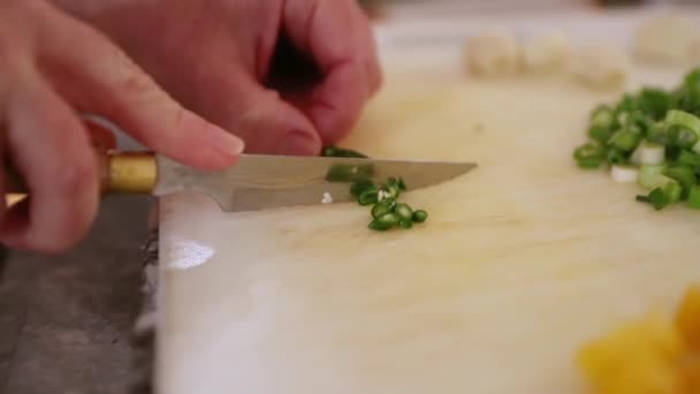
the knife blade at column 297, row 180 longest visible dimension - 110 mm
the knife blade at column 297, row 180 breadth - 17 mm
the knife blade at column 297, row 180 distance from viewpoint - 382 mm
